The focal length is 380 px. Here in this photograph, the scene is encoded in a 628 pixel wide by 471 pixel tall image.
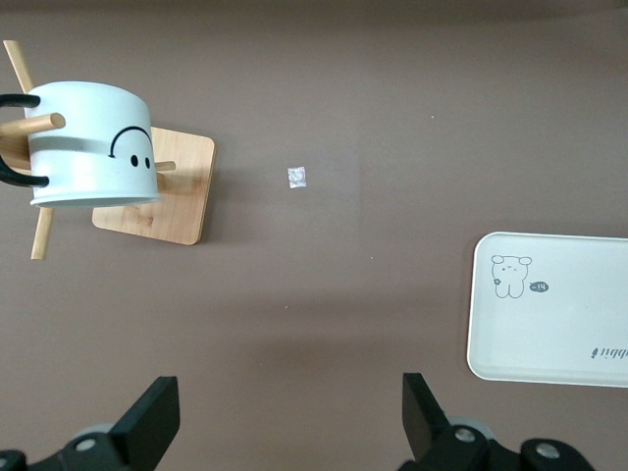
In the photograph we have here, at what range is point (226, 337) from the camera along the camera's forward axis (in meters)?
0.571

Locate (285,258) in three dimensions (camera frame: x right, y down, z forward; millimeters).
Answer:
(-47, 28, 564)

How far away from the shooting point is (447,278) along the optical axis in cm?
56.0

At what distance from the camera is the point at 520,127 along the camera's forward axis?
54.8cm

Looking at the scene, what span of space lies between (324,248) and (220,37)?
344mm

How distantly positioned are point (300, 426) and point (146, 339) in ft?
0.882

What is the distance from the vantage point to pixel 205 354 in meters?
0.572

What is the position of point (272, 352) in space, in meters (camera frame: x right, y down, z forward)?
(-0.067, 0.170, 0.570)

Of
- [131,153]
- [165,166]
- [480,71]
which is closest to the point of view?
[131,153]

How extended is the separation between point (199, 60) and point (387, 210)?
1.153 feet

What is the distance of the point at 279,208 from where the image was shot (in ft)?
1.839

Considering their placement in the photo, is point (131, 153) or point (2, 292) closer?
point (131, 153)

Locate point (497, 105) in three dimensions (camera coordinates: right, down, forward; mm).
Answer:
(261, -195, 547)

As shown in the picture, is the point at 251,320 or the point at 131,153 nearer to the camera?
the point at 131,153

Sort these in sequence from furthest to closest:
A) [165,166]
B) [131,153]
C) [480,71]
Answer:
[480,71] > [165,166] > [131,153]

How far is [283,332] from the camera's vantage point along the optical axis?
569 mm

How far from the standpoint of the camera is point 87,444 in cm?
10.2

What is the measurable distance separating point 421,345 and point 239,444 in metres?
0.315

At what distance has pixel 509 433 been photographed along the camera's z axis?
56.9 cm

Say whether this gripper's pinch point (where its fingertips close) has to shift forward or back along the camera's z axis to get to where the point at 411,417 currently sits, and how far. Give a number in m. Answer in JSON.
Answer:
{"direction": "back", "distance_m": 0.029}

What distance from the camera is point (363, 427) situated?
57.3 cm

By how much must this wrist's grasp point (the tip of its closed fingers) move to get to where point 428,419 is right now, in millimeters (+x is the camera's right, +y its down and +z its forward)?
(44, -7, -49)

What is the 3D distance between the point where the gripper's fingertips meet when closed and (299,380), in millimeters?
434

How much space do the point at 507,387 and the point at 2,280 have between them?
781 millimetres

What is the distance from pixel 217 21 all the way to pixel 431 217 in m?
0.424

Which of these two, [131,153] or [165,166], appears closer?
[131,153]

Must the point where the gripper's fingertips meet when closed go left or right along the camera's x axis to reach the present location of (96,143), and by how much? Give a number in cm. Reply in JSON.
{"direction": "left", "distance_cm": 15.3}
